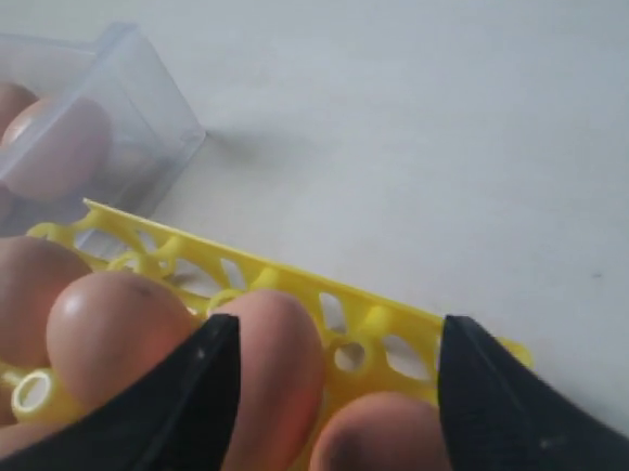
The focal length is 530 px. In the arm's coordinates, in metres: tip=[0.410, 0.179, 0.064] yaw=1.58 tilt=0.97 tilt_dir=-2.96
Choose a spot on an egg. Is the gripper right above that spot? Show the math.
Egg: at (380, 443)
Going straight down, the gripper lands at: (367, 387)
Offset right in the image ≈ 0.005 m
Offset up in the image ≈ -0.015 m
Image right, in the arm's axes = (cos(yaw), sin(yaw)) = (cos(1.58), sin(1.58)) = (-0.009, 1.000)
Image up, in the arm's axes = (-sin(yaw), cos(yaw)) = (-1.000, -0.009)
Move = offset right × image right + offset up × image up = 0.005 × (-0.009, 1.000) + (-0.015) × (-1.000, -0.009) = (0.015, 0.005) m
New position = tip + move = (0.410, 0.179) + (0.015, 0.005) = (0.425, 0.184) m
Distance to move = √(0.015² + 0.005²) = 0.016 m
Lined up (within 0.02 m)? 0.016 < 0.02, so yes
